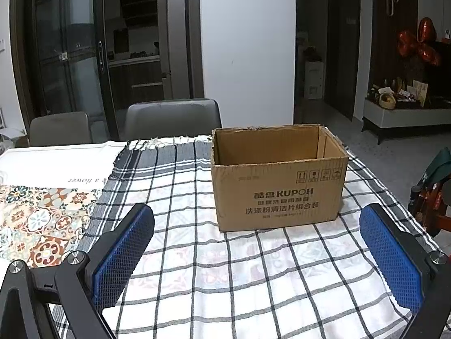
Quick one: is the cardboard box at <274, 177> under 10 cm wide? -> no
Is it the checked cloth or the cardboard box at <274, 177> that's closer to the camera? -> checked cloth
